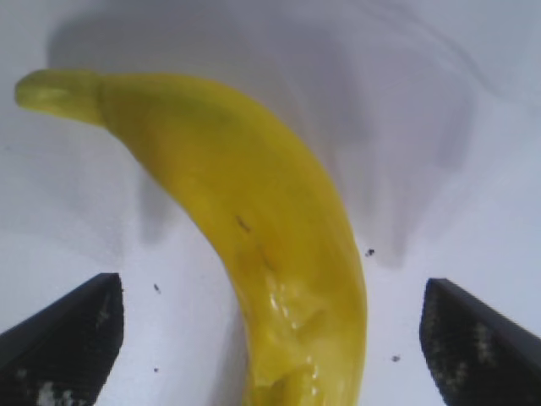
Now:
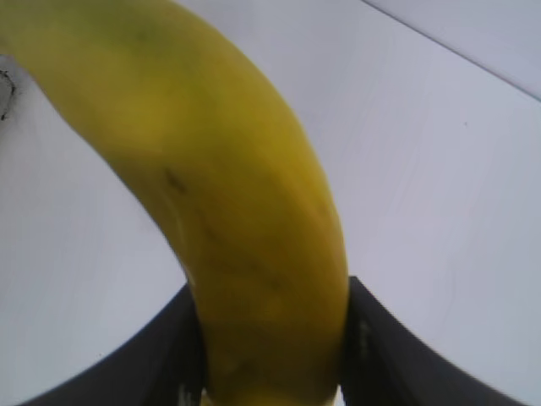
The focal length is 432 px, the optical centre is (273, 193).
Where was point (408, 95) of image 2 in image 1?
out of view
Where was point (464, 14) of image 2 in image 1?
out of view
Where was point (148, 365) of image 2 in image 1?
on the gripper
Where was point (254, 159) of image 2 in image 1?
moved
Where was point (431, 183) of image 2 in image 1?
out of view
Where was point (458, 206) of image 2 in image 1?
out of view
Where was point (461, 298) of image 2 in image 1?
out of view
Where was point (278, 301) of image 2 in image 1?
moved
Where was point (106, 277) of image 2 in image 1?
out of view
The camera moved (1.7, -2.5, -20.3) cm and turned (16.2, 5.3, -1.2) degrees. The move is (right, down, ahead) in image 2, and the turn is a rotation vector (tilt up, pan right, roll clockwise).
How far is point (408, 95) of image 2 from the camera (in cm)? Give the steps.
Match in image 1: out of view, so can't triangulate
Depth ≈ 35.2 cm
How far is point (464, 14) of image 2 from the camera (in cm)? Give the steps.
Match in image 1: out of view, so can't triangulate
Depth ≈ 35.5 cm
